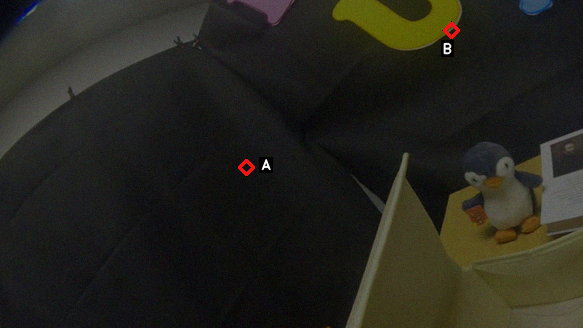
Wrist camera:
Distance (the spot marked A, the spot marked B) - 77.0 cm
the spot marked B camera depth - 57.8 cm
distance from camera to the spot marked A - 88.3 cm
